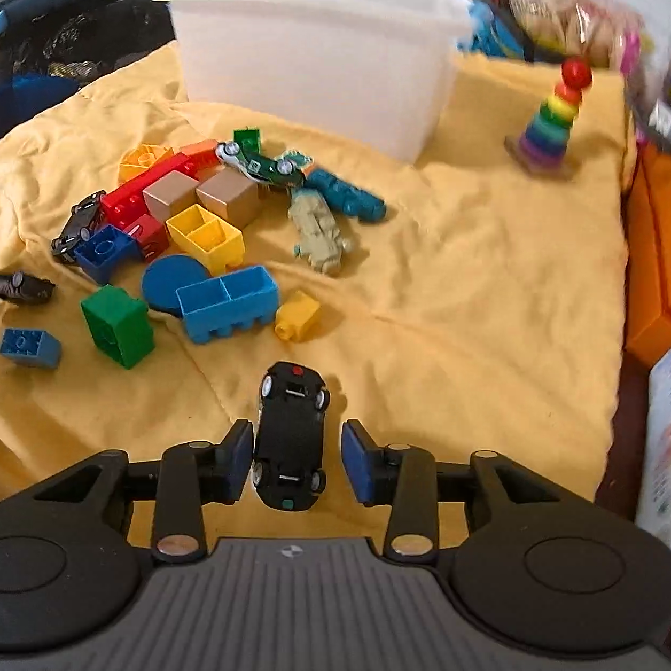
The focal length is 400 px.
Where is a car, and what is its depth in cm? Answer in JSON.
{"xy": [289, 476], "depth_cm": 13.9}
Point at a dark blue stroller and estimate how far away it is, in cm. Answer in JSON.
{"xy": [24, 54], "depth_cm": 73.6}
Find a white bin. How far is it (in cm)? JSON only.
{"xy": [354, 57], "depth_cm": 23.2}
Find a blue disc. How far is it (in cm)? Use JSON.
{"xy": [167, 274], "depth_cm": 21.6}
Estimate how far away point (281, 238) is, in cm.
24.5
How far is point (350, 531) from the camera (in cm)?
15.4
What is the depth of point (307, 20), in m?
0.218
